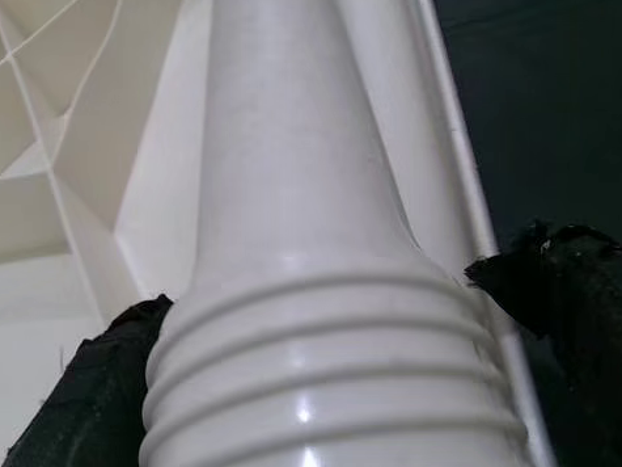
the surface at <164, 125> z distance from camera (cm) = 18.0
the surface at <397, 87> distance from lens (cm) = 13.7
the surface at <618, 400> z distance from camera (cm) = 6.8
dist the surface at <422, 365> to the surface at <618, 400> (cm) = 2.8
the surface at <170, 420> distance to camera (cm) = 6.3
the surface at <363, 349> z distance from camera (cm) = 6.1
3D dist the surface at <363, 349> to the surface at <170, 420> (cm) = 2.4
